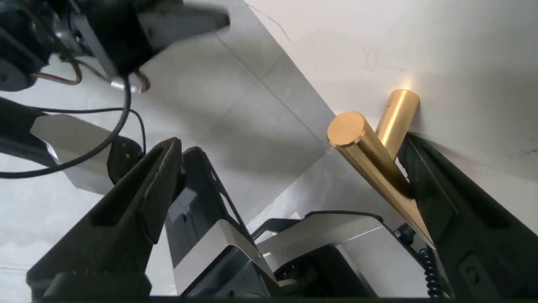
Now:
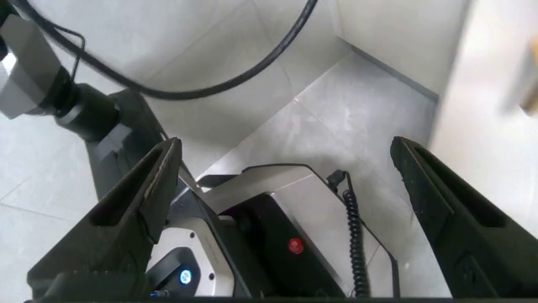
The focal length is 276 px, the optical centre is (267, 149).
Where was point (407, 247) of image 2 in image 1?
out of view
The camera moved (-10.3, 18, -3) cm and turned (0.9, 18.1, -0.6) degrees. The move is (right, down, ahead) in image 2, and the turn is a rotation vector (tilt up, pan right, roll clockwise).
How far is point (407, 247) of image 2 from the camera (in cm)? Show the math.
Same point in image 1: out of view, so can't triangulate
Depth by eye ≈ 65.2 cm
